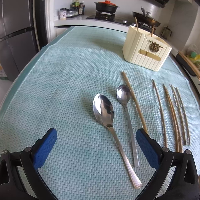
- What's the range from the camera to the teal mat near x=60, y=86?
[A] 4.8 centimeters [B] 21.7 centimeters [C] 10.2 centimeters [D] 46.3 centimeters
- [B]
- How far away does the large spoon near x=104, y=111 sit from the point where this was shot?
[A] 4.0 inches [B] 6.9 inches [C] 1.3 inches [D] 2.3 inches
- [B]
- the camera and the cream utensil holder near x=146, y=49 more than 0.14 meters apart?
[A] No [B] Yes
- [B]
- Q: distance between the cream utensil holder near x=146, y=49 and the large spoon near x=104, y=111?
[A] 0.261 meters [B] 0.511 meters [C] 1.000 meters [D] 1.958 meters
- [A]
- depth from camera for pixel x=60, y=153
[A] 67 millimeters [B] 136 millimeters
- [B]
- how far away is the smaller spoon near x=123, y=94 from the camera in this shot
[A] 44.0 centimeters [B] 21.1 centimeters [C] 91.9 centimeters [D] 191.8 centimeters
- [B]
